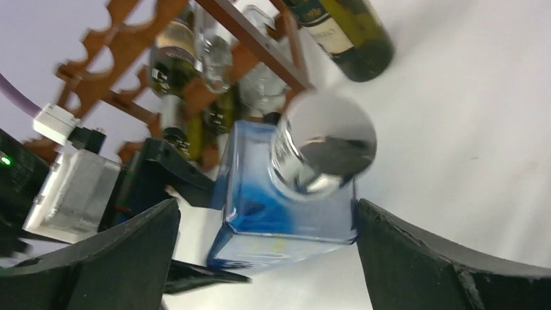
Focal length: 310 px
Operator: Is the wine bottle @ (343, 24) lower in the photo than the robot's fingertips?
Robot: No.
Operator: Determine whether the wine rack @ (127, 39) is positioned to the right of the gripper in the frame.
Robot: no
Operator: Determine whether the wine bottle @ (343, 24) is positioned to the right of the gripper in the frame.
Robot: yes
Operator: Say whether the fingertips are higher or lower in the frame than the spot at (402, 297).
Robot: The fingertips are higher in the frame.
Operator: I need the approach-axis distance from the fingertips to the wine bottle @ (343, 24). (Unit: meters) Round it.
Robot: Close to 0.26 meters.
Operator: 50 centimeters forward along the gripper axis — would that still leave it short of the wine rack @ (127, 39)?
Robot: no
